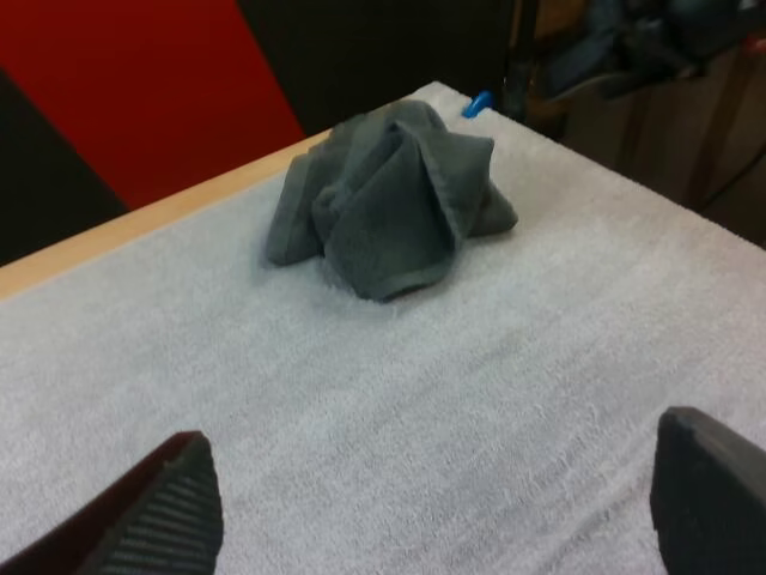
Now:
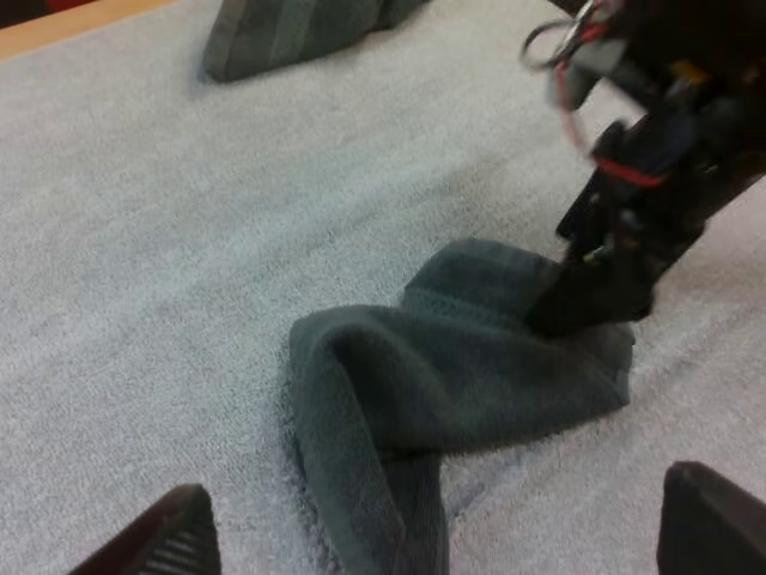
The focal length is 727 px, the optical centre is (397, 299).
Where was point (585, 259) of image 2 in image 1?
moved
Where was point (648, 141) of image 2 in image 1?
moved
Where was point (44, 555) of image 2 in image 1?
out of view
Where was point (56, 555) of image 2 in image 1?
out of view
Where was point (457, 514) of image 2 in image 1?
out of view
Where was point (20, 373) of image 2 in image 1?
out of view
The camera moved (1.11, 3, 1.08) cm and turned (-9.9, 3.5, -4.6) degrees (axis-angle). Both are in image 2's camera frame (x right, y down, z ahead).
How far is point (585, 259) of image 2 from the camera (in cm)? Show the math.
Same point in image 1: it moved, so can't triangulate
Depth ≈ 39.9 cm
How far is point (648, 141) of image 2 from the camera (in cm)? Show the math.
Same point in image 1: it moved, so can't triangulate
Depth ≈ 33.8 cm
